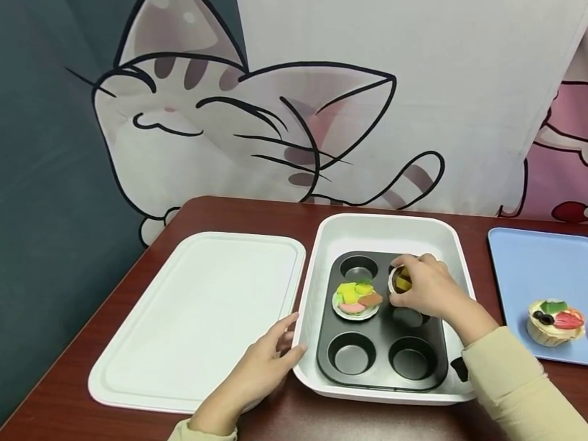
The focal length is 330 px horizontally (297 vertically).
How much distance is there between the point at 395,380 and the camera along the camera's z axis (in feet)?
1.367

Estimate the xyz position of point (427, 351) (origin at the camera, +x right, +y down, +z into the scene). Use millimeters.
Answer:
(191, 209, 448)

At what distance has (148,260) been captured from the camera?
26.37 inches

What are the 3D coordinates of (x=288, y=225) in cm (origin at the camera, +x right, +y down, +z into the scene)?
(-0.9, 1.2, 73.2)

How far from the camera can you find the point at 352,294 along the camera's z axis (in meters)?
0.487

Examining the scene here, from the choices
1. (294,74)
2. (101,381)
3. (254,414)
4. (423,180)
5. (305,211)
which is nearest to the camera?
(254,414)

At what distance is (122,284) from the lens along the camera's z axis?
63.1 centimetres

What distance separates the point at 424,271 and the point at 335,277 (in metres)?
0.206

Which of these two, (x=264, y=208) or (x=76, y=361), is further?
(x=264, y=208)

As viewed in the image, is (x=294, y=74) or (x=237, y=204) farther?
(x=237, y=204)

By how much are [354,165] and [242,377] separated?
1.569 feet

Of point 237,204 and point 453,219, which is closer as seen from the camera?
point 453,219

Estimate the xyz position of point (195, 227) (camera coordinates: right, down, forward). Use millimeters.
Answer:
(-203, 17, 748)

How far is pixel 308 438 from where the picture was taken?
1.298 ft

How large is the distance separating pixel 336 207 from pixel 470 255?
315 millimetres

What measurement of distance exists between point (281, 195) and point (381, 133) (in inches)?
11.01

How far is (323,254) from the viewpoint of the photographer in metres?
0.611

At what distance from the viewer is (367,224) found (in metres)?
0.610

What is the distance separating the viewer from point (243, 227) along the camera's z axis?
73.7 centimetres

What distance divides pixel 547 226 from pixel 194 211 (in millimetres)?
782

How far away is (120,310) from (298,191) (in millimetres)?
412

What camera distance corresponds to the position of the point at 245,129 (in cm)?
68.6

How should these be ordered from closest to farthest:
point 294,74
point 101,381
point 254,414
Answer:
point 254,414
point 101,381
point 294,74
